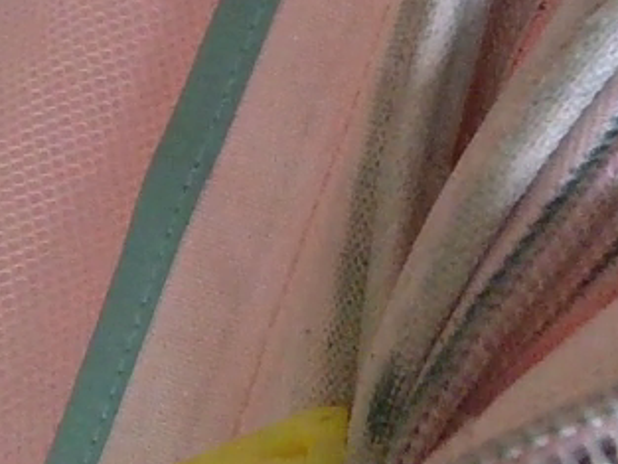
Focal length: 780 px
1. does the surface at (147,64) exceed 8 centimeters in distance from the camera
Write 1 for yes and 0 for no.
1
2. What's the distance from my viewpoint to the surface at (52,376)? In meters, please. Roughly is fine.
Roughly 0.15 meters.
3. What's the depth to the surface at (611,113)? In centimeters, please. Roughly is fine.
The camera is 8 centimeters from the surface at (611,113).
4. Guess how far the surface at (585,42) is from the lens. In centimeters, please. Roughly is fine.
Roughly 8 centimeters.
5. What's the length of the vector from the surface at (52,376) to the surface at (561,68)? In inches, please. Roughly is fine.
approx 4 inches
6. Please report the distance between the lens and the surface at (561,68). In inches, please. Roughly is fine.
Its depth is about 3 inches.
